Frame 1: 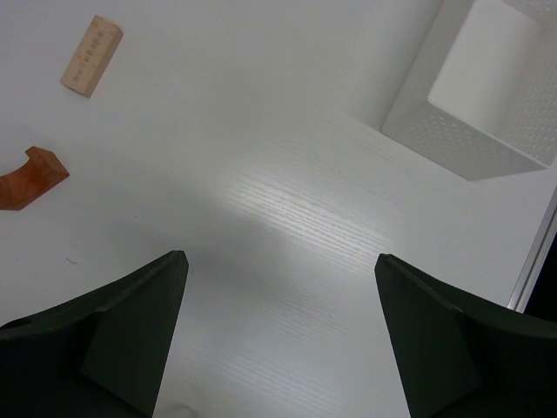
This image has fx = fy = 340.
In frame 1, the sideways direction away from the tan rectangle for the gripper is right.
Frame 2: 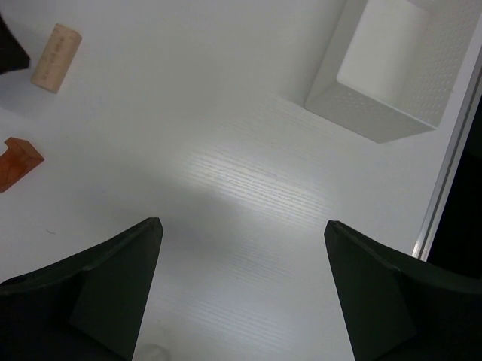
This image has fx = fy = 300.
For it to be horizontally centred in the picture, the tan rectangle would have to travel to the right.
